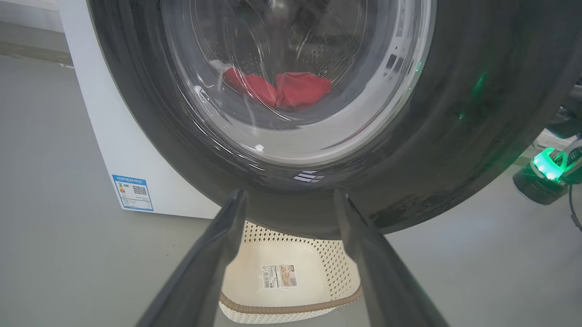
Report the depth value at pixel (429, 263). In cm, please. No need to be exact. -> roughly 70cm
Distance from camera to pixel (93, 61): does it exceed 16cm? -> yep
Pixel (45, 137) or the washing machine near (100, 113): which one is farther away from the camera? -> pixel (45, 137)
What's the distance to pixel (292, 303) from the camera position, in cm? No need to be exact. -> roughly 48cm
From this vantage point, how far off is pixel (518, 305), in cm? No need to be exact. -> roughly 67cm
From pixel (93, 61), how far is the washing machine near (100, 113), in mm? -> roughly 93mm
